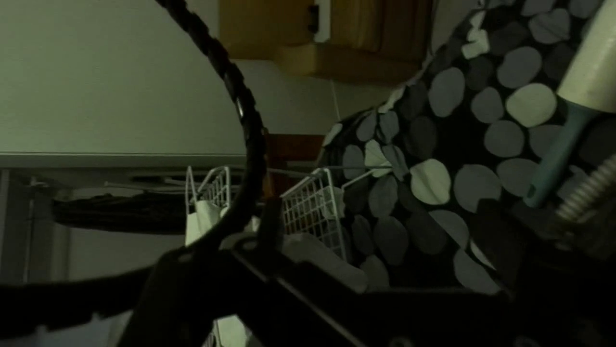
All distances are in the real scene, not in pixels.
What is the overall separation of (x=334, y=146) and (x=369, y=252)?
33.8cm

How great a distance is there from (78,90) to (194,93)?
52.7cm

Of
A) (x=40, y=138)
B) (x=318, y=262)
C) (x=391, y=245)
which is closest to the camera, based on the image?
(x=318, y=262)

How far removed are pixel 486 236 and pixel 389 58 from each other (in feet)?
5.378

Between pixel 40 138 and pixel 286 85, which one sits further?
pixel 286 85

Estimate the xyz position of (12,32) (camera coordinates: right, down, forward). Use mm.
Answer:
(-1377, -662, 1637)

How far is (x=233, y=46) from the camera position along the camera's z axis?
1.908m

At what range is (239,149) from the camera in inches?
73.49

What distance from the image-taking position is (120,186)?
6.549 feet

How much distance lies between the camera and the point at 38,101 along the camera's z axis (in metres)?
1.634

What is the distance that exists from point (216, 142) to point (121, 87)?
52.8cm

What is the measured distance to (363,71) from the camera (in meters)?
1.699

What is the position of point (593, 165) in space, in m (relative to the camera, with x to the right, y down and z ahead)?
(0.309, -0.010, 0.386)

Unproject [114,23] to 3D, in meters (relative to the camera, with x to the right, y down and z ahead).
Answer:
(-0.991, -0.766, 1.787)

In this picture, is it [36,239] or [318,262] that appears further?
[36,239]

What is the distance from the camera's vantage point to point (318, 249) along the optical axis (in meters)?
0.549

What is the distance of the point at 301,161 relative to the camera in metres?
1.101

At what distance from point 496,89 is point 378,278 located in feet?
1.395

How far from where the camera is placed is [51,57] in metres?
1.674

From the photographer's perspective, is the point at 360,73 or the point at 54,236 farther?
the point at 54,236

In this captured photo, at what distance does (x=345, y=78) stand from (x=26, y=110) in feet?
4.895

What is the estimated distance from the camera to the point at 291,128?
6.597 feet

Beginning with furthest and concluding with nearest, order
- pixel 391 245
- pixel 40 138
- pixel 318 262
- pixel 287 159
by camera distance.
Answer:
pixel 40 138, pixel 287 159, pixel 391 245, pixel 318 262
